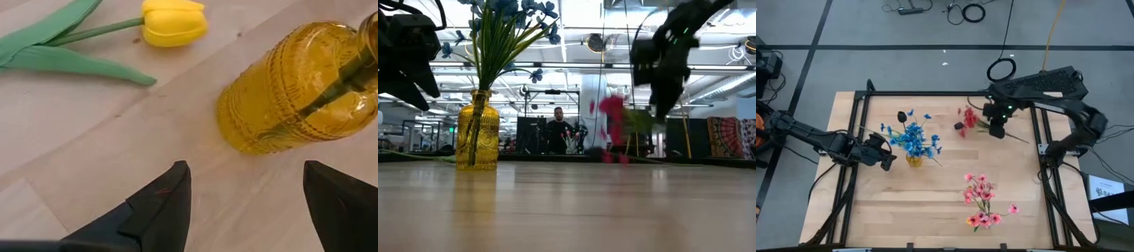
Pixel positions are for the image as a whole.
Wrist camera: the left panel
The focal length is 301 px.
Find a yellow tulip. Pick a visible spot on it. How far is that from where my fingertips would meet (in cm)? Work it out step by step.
Where the fingertips would meet: at (246, 178), depth ~ 11.0 cm
Yellow tulip: at (171, 20), depth ~ 19.6 cm
Ahead = object depth - fingertip depth = 19.6 - 11.0 = 8.6 cm
Right of the fingertips ~ -4.1 cm
Down from the fingertips ~ -8.7 cm
Distance = sqrt(ahead**2 + right**2 + down**2) = sqrt(8.6**2 + (-4.1)**2 + (-8.7)**2) = 12.9 cm
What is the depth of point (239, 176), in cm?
22.1
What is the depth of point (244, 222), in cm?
21.5
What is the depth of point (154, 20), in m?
0.192
